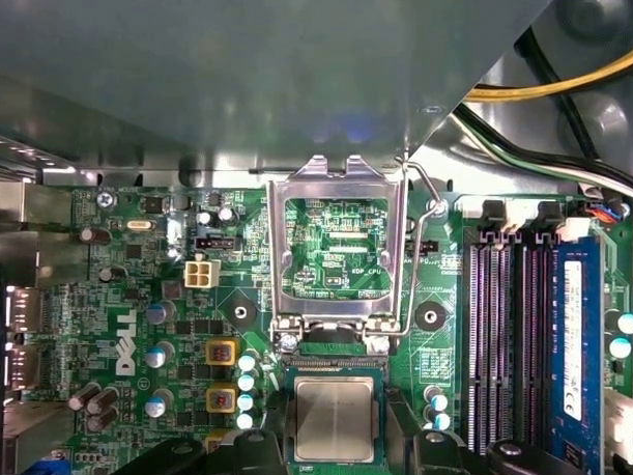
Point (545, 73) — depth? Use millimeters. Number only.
173

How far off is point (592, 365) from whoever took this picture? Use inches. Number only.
5.2

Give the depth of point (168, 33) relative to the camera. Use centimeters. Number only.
6.8

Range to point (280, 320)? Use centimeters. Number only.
15.9

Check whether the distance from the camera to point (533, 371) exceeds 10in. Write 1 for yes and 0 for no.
0

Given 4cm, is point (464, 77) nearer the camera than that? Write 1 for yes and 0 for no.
0

